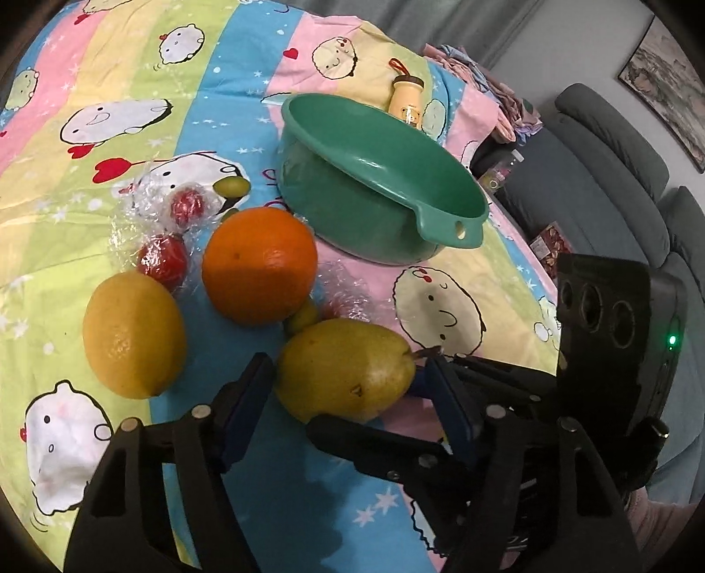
For pixel (x=247, y=152) versus pixel (x=356, y=512), the deeper object is pixel (x=247, y=152).
The vector from pixel (x=461, y=437) to pixel (x=291, y=241) has a length of 11 cm.
Of pixel (x=291, y=241) and pixel (x=198, y=424), nearest the camera position is pixel (x=198, y=424).
